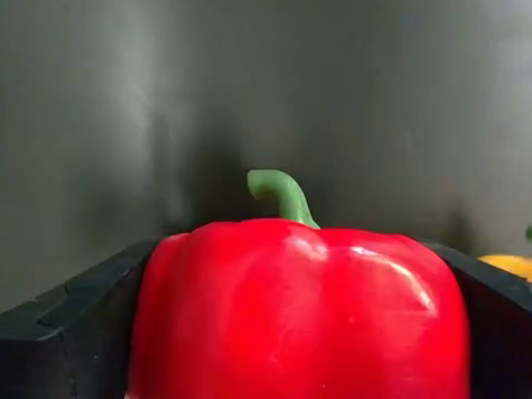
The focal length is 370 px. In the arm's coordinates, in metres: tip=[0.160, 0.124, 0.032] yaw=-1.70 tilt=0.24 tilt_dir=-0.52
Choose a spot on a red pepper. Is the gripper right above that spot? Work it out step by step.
Red pepper: pixel (300, 304)
Spot straight below the gripper: (296, 260)
Error right in the picture ≈ -0.007 m
Error up in the picture ≈ 0.004 m
Picture right, in the arm's axes = (cos(yaw), sin(yaw)) = (cos(-1.70), sin(-1.70)) = (-0.129, -0.992)
Picture up, in the arm's axes = (-sin(yaw), cos(yaw)) = (0.992, -0.129)
Move = error right × picture right + error up × picture up = -0.007 × (-0.129, -0.992) + 0.004 × (0.992, -0.129) = (0.005, 0.006) m
Goal = tip + move = (0.160, 0.124) + (0.005, 0.006) = (0.165, 0.130) m
Distance to move = √(0.005² + 0.006²) = 0.008 m
Lined up (within 0.02 m)? 0.008 < 0.02, so yes
